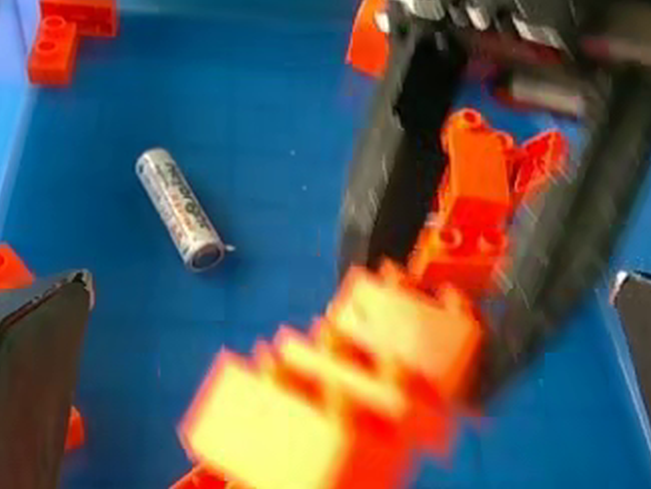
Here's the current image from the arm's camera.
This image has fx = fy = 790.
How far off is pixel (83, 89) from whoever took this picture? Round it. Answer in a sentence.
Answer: Relative to the camera, pixel (83, 89) sits at a depth of 31 cm.
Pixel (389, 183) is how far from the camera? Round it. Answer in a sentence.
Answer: The range from the camera to pixel (389, 183) is 17 cm.
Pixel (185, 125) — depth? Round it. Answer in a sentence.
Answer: Seen from the camera, pixel (185, 125) lies at a depth of 31 cm.
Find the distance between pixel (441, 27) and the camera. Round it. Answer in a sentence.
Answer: Looking through the camera, pixel (441, 27) is about 16 cm away.
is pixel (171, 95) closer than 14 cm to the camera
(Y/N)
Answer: N.
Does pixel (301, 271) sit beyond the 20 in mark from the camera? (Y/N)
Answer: N.
